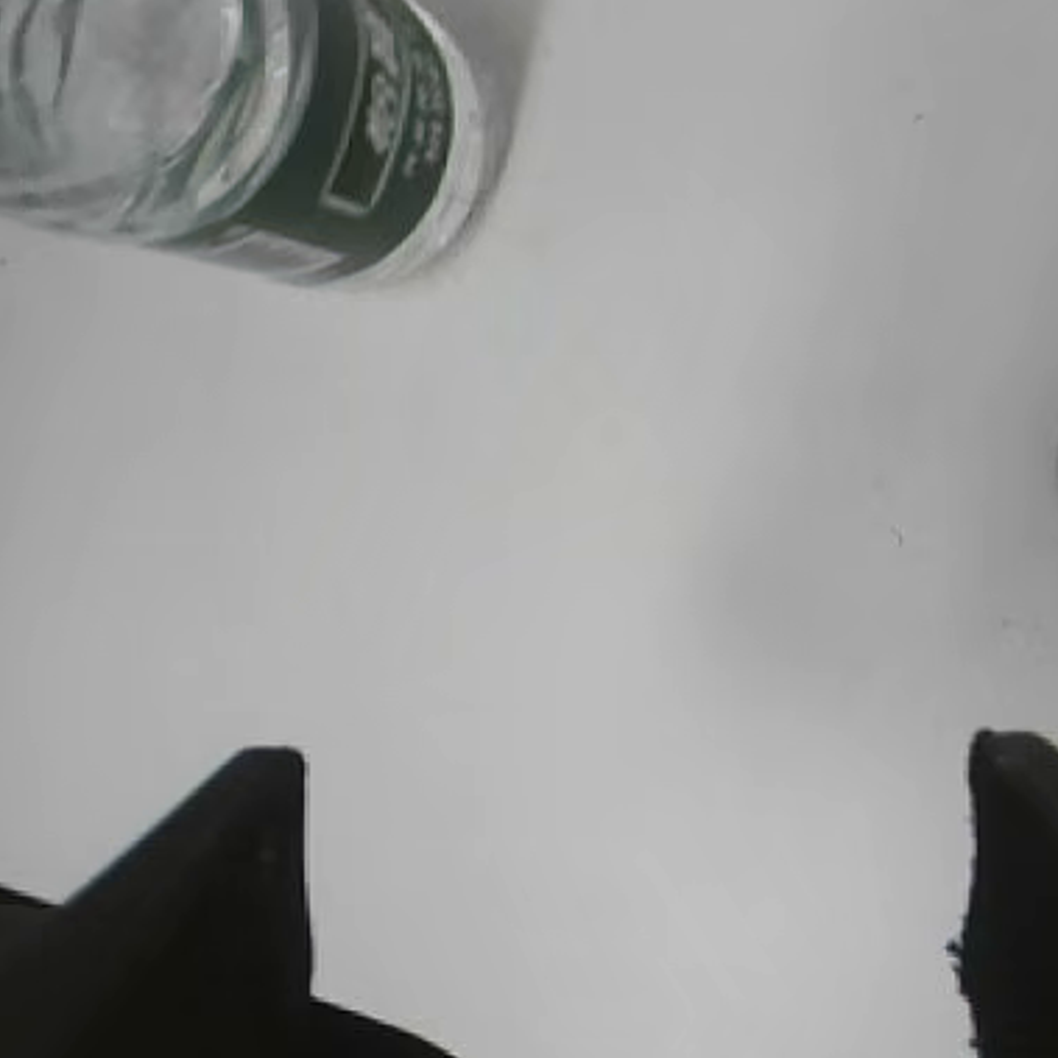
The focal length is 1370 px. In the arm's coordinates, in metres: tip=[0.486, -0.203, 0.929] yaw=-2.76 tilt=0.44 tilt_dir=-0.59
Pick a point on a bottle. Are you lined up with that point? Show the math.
Bottle: pixel (238, 104)
Going straight down, the gripper lands at: (819, 641)
Error right in the image ~ -0.068 m
Error up in the image ~ 0.082 m
Image right, in the arm's axes = (cos(yaw), sin(yaw)) = (cos(-2.76), sin(-2.76)) = (-0.928, -0.372)
Image up, in the arm's axes = (-sin(yaw), cos(yaw)) = (0.372, -0.928)
Move = error right * image right + error up * image up = -0.068 * (-0.928, -0.372) + 0.082 * (0.372, -0.928) = (0.094, -0.051) m
New position = tip + move = (0.486, -0.203) + (0.094, -0.051) = (0.580, -0.254) m
Distance to move = sqrt(0.094**2 + (-0.051)**2) = 0.107 m
Lined up (within 0.02 m)? 0.107 >= 0.02, so no
